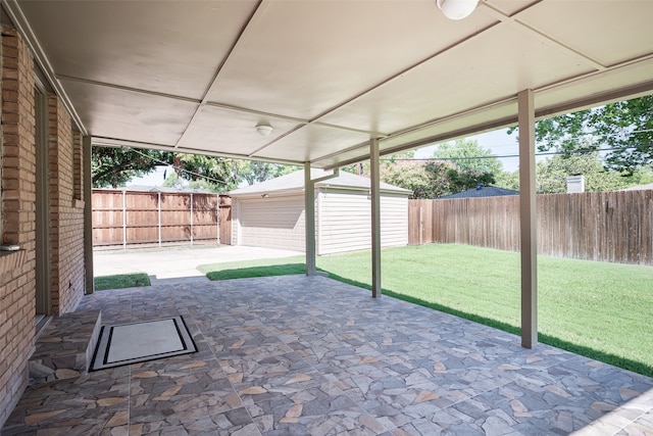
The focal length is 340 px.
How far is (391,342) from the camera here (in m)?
3.57

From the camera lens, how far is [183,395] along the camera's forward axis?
2525 mm

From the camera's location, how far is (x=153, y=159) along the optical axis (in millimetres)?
14172

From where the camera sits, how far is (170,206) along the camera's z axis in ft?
47.3

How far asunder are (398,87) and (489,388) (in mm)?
2761

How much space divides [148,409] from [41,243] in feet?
8.33

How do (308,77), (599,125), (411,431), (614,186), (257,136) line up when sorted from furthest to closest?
(614,186) → (599,125) → (257,136) → (308,77) → (411,431)

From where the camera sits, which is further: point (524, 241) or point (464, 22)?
point (524, 241)

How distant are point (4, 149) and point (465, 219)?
12.3 m

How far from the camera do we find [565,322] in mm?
4324

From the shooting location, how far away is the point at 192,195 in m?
15.0

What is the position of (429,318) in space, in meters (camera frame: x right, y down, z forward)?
(1.32, 1.29, 4.41)

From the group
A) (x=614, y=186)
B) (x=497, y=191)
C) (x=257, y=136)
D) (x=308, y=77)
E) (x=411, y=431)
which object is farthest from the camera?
(x=614, y=186)

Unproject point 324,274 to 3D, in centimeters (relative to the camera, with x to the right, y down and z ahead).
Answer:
(-4, 129, 785)

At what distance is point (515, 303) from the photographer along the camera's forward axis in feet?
17.2

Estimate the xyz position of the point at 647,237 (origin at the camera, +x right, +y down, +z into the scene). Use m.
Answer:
(7.02, 0.42, 7.49)

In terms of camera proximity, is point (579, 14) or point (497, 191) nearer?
point (579, 14)

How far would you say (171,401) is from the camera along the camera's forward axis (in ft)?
8.02

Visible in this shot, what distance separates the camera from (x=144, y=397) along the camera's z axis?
250cm

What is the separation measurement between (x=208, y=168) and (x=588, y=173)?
83.8ft

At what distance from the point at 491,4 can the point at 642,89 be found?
7.51 feet

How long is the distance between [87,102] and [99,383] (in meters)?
3.12
